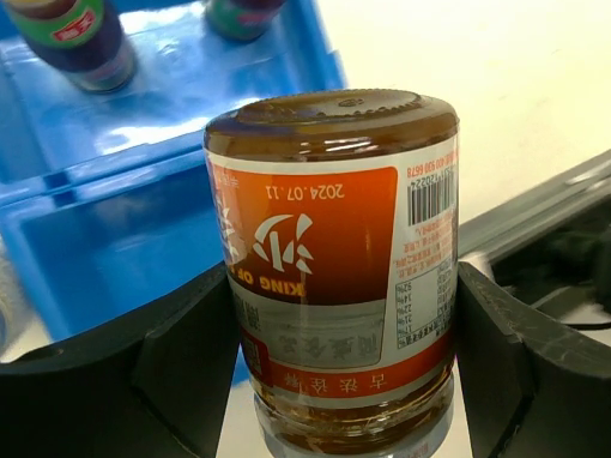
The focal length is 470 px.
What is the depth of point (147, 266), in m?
0.378
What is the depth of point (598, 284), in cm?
43.0
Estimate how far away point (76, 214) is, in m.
0.351
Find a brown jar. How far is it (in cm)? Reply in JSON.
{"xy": [332, 226], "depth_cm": 9.2}
